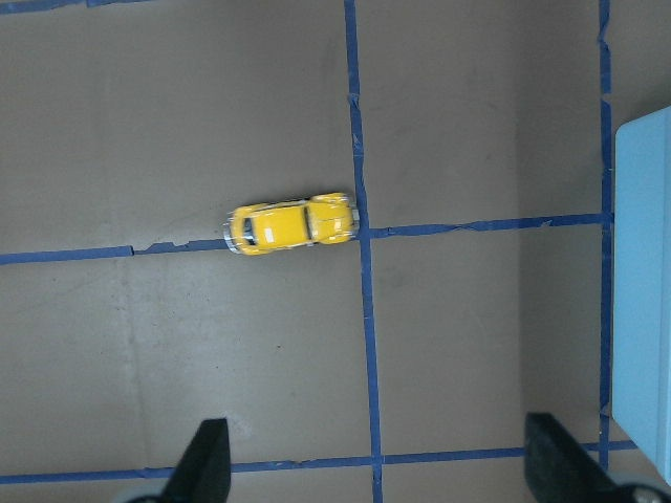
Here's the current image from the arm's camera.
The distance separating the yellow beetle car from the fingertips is 32 cm.
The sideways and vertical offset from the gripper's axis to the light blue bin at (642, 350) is 26 cm to the right and 6 cm down.
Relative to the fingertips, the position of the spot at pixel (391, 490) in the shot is lower.
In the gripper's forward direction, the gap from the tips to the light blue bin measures 27 cm.
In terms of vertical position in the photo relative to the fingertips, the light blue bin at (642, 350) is further up.
